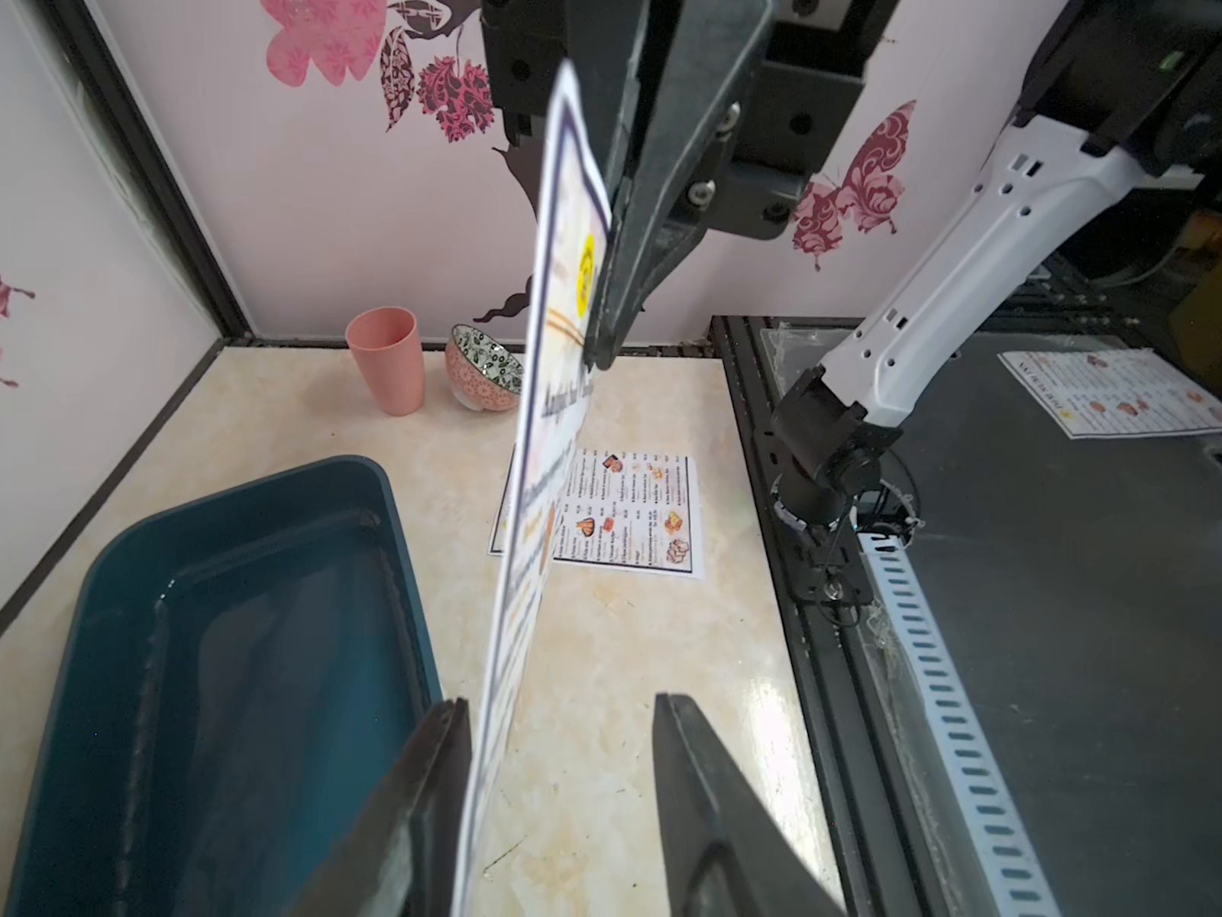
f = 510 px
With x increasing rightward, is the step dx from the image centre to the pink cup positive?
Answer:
no
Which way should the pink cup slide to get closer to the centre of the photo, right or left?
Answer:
right
